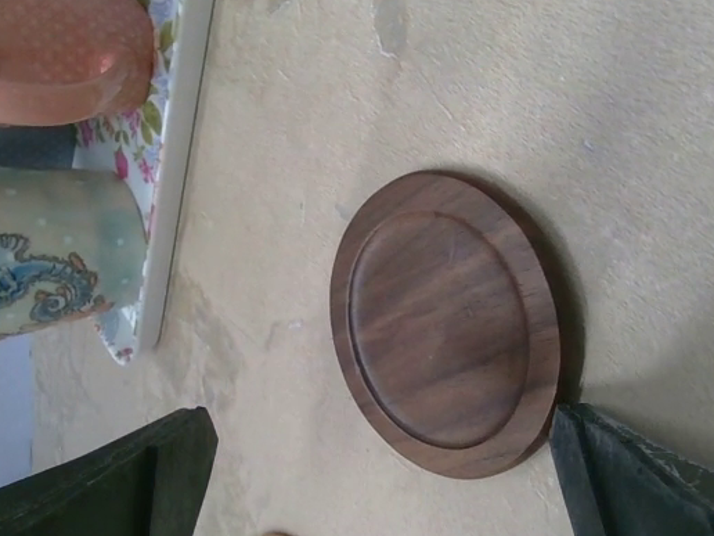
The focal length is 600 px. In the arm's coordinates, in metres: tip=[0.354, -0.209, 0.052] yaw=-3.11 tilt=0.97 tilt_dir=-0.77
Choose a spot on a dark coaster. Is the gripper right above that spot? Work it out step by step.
Dark coaster: pixel (444, 324)
Where the gripper would land: (464, 391)
Gap right in the image ≈ -0.007 m
Gap up in the image ≈ 0.018 m
Image right, in the arm's axes = (cos(yaw), sin(yaw)) = (cos(-3.11), sin(-3.11)) = (-1.000, -0.032)
Image up, in the arm's axes = (-sin(yaw), cos(yaw)) = (0.032, -1.000)
Move = gap right × image right + gap up × image up = -0.007 × (-1.000, -0.032) + 0.018 × (0.032, -1.000) = (0.008, -0.018) m
New position = tip + move = (0.354, -0.209) + (0.008, -0.018) = (0.362, -0.227) m
Distance to move = √(0.008² + (-0.018)²) = 0.01970 m
Lined up (within 0.02 m)? 0.01970 < 0.02, so yes
